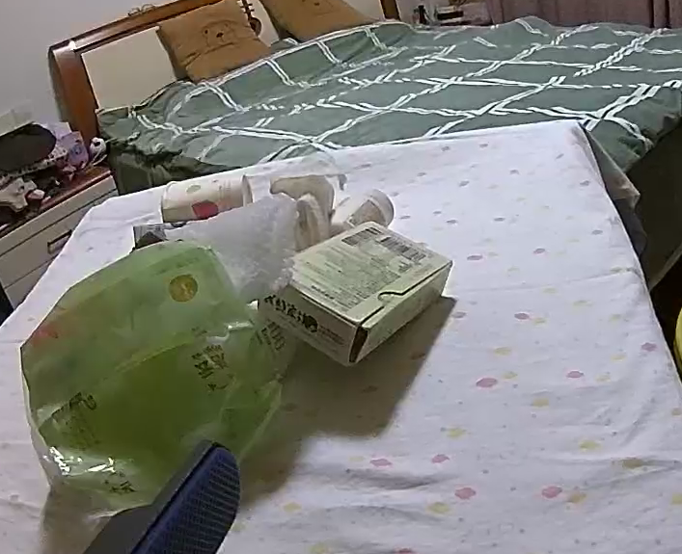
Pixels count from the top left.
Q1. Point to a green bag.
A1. column 149, row 376

